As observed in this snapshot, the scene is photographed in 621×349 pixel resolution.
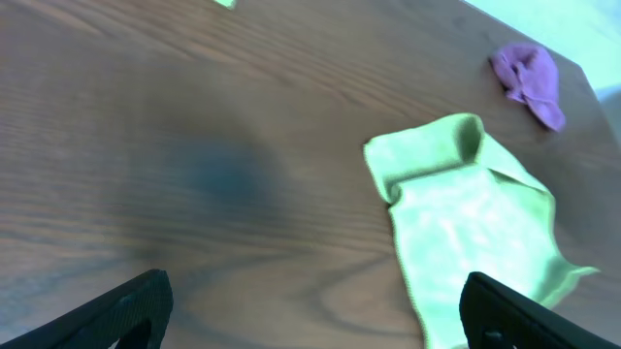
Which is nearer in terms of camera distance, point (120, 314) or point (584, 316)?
point (120, 314)

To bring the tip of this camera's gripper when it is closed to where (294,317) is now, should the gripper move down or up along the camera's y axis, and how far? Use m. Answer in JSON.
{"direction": "down", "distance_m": 0.082}

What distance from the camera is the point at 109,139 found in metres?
0.24

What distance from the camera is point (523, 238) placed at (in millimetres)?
436

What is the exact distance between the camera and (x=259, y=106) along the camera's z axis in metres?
0.31

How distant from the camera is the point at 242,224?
0.862 feet

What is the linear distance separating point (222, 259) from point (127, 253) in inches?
2.60

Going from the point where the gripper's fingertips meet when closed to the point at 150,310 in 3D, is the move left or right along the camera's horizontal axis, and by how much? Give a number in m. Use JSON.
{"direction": "left", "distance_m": 0.044}

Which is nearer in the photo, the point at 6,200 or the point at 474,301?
the point at 474,301

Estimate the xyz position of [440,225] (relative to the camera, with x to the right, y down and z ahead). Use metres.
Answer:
(0.151, 0.059, 0.373)

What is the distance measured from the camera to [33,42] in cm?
23.8

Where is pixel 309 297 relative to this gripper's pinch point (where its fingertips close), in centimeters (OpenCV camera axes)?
(-0.2, 7.0, 17.2)

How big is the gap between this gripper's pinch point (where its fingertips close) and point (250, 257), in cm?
17.2

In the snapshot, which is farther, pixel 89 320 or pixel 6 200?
pixel 6 200

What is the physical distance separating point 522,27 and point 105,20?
886 millimetres

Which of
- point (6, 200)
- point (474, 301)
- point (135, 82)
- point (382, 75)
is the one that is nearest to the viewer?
point (474, 301)

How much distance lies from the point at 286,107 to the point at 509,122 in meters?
0.44

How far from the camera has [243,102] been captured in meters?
0.31

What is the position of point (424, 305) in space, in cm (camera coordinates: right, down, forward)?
(11.3, 13.3, 31.9)

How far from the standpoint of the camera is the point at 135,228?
0.23 m

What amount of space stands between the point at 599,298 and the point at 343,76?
516 mm

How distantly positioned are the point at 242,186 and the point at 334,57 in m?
0.22

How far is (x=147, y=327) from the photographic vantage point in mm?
85

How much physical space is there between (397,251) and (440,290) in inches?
2.57

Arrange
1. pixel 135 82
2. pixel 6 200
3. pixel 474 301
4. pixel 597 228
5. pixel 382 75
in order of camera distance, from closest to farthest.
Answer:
pixel 474 301
pixel 6 200
pixel 135 82
pixel 382 75
pixel 597 228

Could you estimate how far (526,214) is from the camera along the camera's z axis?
457mm

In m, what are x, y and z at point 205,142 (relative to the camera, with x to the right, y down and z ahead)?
(-0.094, -0.029, 0.274)
